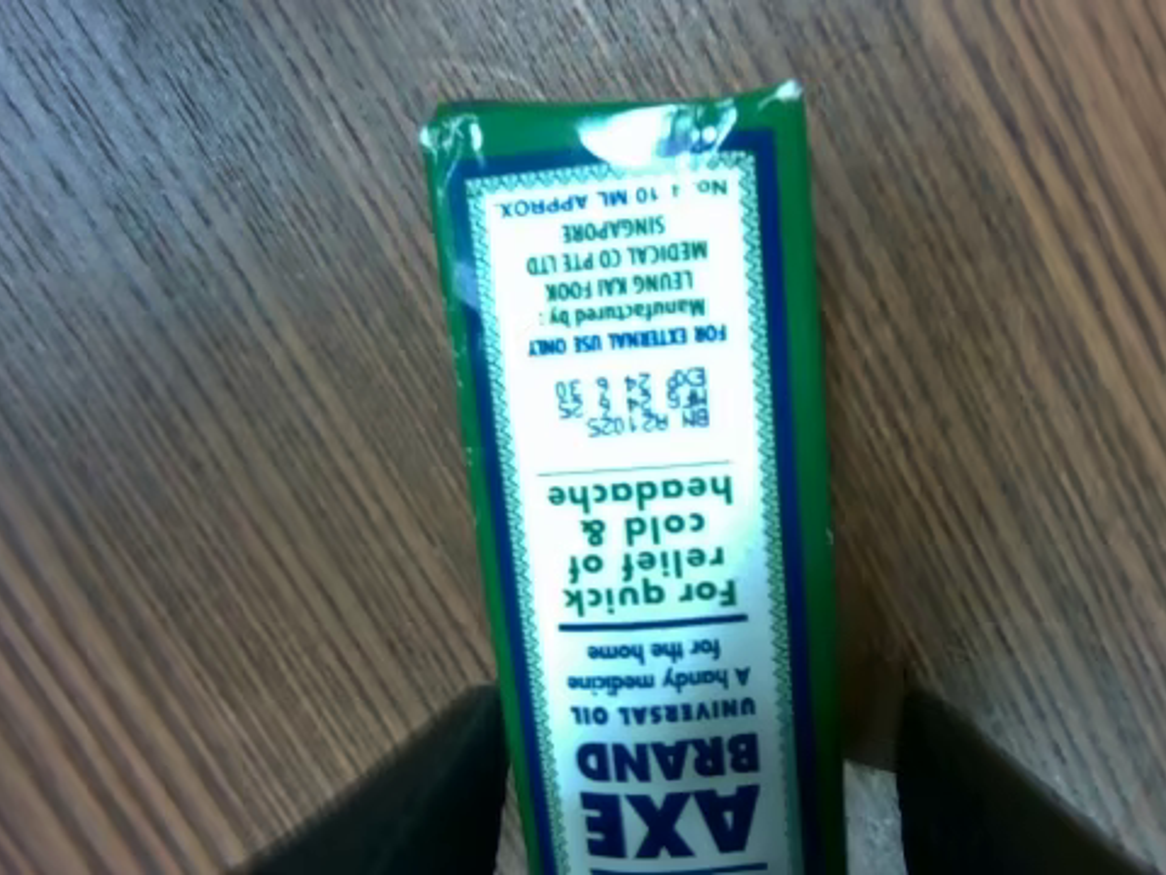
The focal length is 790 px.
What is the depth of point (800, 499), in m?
0.066
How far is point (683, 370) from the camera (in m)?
0.064
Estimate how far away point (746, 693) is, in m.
0.068
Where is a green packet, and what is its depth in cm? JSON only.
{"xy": [620, 207], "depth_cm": 6.2}
